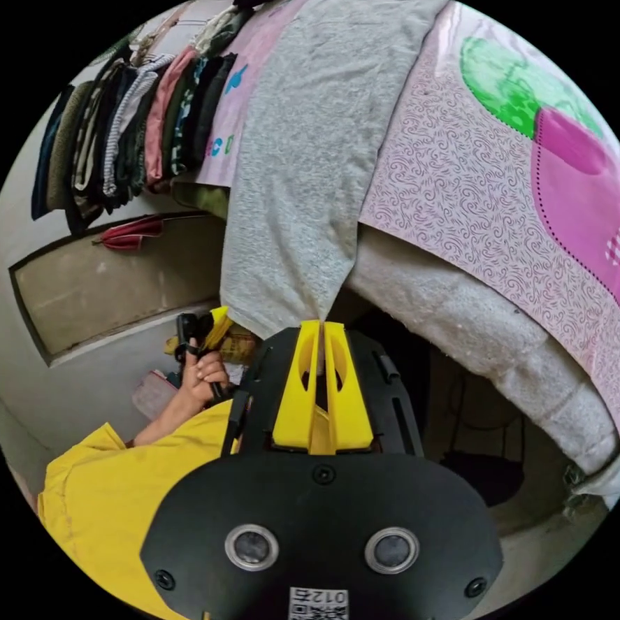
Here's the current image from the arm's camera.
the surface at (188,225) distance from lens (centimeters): 117
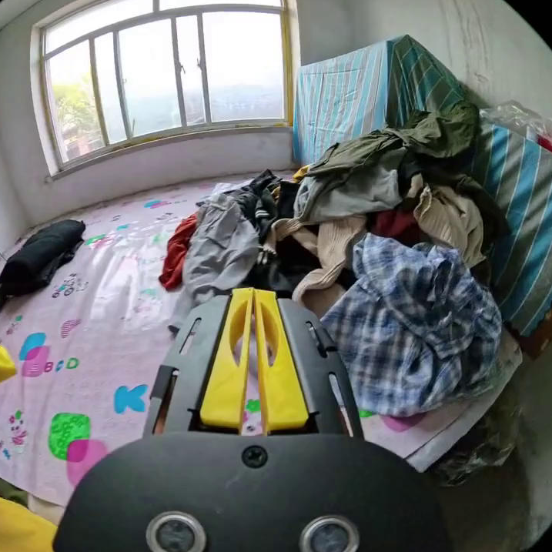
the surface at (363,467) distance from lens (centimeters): 4
